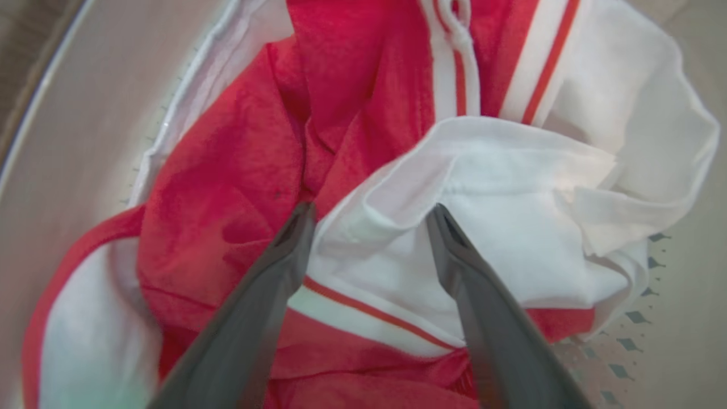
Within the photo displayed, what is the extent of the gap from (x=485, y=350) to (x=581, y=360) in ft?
0.407

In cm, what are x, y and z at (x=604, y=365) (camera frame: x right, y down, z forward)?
(11.5, 8.2, 12.6)

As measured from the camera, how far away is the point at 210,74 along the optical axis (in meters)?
0.114

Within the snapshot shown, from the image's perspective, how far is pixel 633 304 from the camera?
0.124 meters

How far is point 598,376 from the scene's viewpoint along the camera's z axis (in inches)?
4.99

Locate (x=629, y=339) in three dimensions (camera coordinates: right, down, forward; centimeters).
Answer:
(12.2, 6.7, 12.1)

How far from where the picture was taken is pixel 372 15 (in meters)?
0.106

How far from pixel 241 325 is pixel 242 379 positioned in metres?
0.011

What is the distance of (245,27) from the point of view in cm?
11.6

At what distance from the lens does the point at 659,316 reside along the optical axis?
4.44 inches

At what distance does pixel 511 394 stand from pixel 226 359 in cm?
5.7

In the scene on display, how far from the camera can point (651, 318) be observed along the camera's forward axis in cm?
11.5

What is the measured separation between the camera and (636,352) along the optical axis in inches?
4.56

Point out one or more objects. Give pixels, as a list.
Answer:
- clothing (228, 170)
